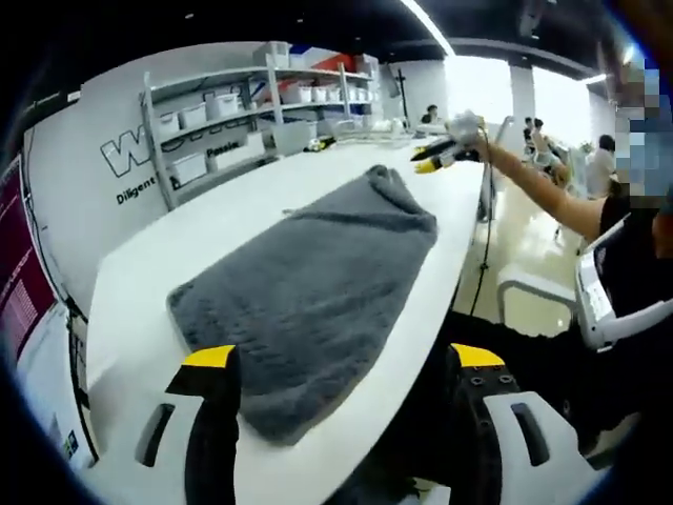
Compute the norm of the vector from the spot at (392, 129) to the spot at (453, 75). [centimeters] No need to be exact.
About 518 cm apart.
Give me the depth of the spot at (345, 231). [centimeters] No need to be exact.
41 cm from the camera.
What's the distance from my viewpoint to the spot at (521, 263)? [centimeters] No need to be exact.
138 cm, roughly.
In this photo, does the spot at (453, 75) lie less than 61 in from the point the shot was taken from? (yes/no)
no
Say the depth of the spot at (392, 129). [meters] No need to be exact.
I'd say 1.10 m.
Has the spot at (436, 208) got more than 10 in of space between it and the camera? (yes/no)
yes
